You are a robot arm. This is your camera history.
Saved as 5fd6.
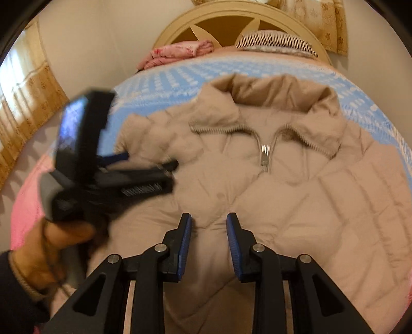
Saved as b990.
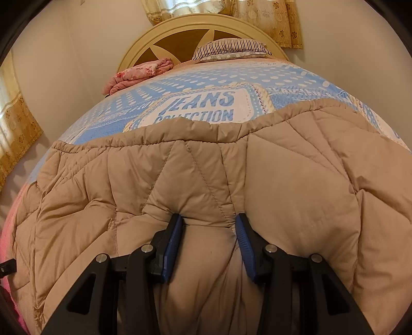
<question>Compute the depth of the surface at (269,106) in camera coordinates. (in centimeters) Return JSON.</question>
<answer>{"estimate_cm": 28}</answer>
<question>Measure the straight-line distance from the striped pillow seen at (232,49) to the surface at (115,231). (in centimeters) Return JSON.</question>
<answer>{"estimate_cm": 134}</answer>
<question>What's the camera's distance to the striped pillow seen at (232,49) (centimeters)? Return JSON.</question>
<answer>{"estimate_cm": 92}</answer>
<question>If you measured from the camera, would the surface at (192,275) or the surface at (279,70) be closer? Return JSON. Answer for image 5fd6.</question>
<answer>{"estimate": "surface at (192,275)"}</answer>
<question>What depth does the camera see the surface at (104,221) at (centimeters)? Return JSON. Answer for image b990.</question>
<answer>{"estimate_cm": 12}</answer>
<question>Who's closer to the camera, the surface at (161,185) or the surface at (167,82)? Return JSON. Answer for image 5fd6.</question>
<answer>{"estimate": "surface at (161,185)"}</answer>
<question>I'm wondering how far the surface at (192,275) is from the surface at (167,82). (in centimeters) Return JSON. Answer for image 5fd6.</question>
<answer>{"estimate_cm": 64}</answer>
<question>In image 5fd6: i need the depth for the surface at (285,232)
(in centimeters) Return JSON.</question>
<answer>{"estimate_cm": 10}</answer>
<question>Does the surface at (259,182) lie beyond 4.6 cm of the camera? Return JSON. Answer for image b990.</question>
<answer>{"estimate": true}</answer>
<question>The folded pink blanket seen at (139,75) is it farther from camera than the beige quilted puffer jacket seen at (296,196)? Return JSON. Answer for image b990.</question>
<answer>{"estimate": true}</answer>
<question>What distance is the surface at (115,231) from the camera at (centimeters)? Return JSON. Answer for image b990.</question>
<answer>{"estimate_cm": 11}</answer>
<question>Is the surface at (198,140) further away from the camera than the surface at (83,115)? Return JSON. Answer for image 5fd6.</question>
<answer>{"estimate": true}</answer>
